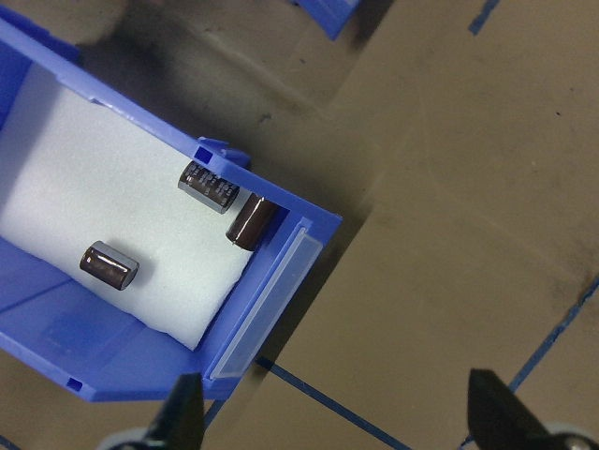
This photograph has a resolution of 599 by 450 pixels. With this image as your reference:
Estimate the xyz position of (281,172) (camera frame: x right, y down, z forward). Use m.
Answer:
(-0.021, -0.050, 0.418)

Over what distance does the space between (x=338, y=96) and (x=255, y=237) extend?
0.502 ft

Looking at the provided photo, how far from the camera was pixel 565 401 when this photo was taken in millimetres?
437

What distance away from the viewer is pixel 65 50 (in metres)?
0.39

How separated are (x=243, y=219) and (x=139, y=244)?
0.11 m

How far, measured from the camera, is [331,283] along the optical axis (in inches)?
16.99

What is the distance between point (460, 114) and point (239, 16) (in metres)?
0.22

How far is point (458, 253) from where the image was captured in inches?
16.56

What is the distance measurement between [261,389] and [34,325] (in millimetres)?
224

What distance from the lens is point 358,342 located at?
1.440ft

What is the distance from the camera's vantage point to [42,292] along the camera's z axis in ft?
1.22

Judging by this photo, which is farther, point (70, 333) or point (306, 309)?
point (306, 309)

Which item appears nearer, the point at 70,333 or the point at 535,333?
the point at 70,333

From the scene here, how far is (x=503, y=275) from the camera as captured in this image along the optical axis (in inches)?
16.59

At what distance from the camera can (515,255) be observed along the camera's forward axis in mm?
418

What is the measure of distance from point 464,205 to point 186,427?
353 mm

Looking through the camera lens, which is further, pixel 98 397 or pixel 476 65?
pixel 476 65

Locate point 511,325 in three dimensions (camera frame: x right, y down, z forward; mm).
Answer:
(206, 100, 428)

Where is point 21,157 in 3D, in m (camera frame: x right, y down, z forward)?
(-0.263, -0.062, 0.402)

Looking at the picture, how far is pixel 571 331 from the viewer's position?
1.397 feet

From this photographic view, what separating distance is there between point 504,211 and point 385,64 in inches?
7.03
